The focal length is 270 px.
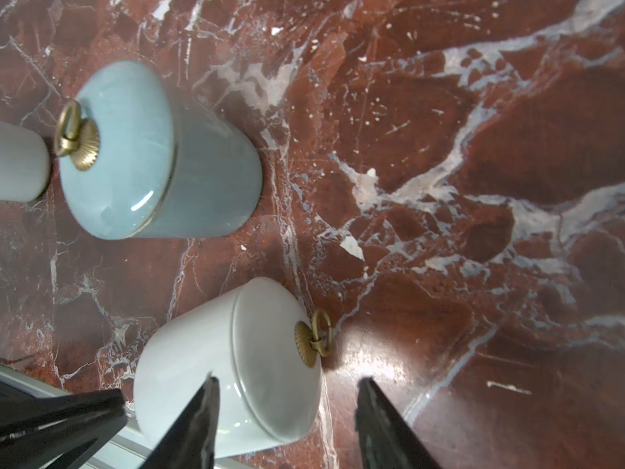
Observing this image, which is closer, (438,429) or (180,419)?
(180,419)

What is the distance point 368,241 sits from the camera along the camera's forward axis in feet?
0.553

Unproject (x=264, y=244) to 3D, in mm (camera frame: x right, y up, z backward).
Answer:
(-35, -7, -190)

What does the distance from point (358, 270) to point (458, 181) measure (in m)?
0.071

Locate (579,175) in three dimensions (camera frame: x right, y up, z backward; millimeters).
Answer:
(124, 26, -140)

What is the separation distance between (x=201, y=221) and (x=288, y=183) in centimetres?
6.3

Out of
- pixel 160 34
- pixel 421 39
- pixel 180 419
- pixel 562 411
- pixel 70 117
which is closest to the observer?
pixel 180 419

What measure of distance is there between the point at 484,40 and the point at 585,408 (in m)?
0.174

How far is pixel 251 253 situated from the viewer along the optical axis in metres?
0.193

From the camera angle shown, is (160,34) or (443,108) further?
(160,34)

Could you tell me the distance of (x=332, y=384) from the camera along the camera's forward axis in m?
0.173

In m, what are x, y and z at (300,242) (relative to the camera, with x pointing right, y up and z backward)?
(-0.009, -0.005, -0.181)

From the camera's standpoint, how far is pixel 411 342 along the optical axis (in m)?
0.160

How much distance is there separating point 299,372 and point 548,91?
177mm

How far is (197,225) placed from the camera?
153 mm

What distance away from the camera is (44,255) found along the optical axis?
274mm

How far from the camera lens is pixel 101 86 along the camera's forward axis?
10.9 centimetres

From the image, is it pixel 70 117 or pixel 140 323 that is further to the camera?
pixel 140 323

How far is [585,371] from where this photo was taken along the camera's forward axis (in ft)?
0.453

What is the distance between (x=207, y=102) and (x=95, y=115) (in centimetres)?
10.8

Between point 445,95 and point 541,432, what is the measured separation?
0.543 ft

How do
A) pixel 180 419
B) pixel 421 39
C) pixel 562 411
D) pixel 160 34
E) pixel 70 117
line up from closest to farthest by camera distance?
1. pixel 180 419
2. pixel 70 117
3. pixel 562 411
4. pixel 421 39
5. pixel 160 34

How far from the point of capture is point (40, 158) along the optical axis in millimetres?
262
